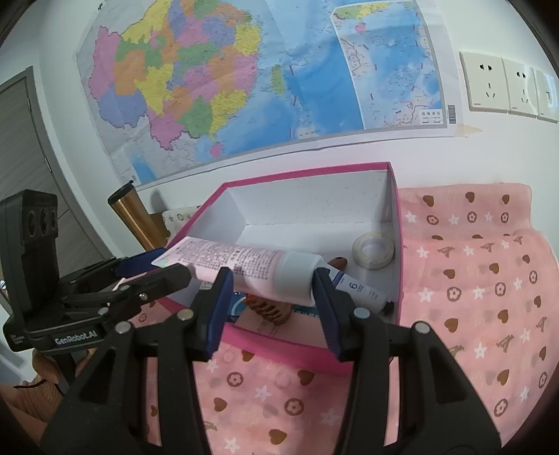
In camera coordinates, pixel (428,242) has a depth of 258 mm.
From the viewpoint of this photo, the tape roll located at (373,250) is 272 mm away.
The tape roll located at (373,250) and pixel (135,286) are 278 mm apart.
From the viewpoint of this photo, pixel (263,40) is 237 mm away.
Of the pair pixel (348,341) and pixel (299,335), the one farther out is pixel (299,335).
